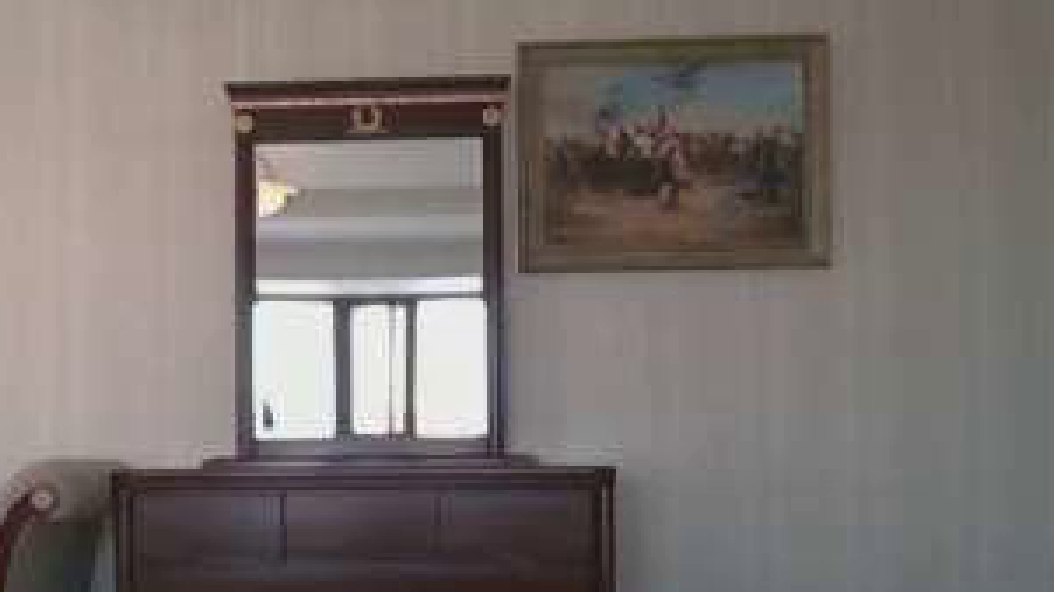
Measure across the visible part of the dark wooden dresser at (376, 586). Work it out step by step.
Actual size ≈ 112.2 cm
Edge pixels: (117, 586), (611, 586)
Size in pixels = 611 - 117 = 494 px
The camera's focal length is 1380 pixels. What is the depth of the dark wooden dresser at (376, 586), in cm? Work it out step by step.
Depth = focal length × actual size / size in pixels = 1380 × 112.2 / 494 = 313.4 cm
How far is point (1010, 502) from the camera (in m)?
3.514
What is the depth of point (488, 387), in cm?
355.0
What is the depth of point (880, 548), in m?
3.531
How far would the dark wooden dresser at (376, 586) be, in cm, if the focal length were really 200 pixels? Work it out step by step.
Depth = focal length × actual size / size in pixels = 200 × 112.2 / 494 = 45.4 cm
